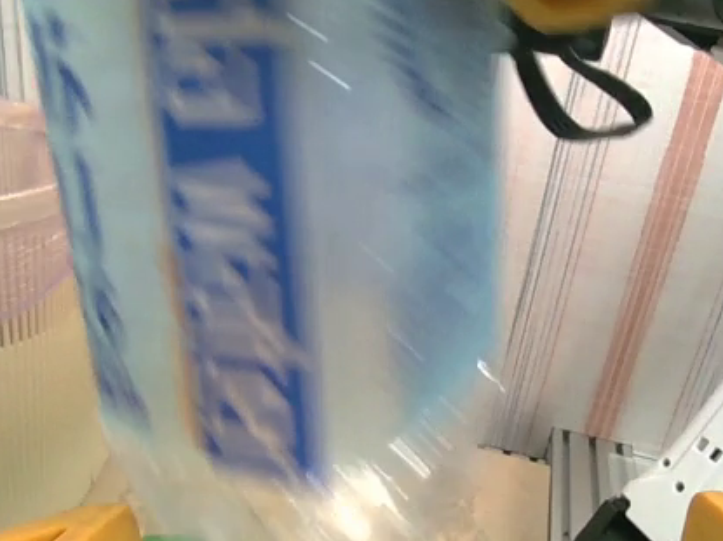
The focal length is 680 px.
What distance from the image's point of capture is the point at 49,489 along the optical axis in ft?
1.71

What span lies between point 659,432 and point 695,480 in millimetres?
365

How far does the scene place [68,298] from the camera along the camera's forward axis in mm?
467

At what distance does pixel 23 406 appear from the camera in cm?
46.2

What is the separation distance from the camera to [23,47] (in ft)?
2.54

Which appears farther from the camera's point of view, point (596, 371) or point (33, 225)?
point (596, 371)

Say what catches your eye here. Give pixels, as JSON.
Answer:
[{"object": "blurred bottle", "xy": [251, 180]}]

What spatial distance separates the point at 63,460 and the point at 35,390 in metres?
0.09

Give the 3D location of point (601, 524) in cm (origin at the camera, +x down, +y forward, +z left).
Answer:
(16.6, 43.1, -15.7)

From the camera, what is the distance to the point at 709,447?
0.40 m

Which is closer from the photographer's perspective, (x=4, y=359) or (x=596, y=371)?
(x=4, y=359)

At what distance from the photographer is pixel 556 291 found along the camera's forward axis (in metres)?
0.71

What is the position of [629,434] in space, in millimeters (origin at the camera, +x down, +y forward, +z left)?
(185, 745, -303)

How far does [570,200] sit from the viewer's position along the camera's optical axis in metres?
0.67

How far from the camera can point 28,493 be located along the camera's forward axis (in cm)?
49.9

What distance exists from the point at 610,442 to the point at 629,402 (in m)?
0.06

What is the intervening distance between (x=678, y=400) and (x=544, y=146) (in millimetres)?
315
